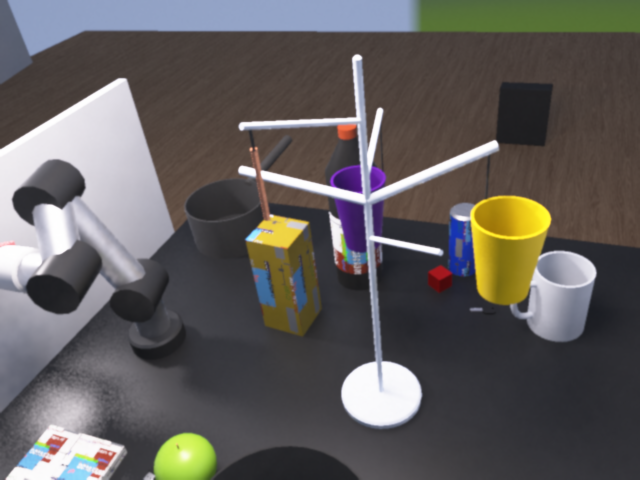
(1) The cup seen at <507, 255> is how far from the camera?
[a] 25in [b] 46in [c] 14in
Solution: [a] 25in
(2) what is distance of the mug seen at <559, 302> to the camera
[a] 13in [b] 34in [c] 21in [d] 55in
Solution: [b] 34in
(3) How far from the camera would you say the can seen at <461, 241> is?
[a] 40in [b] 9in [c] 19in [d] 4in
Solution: [a] 40in
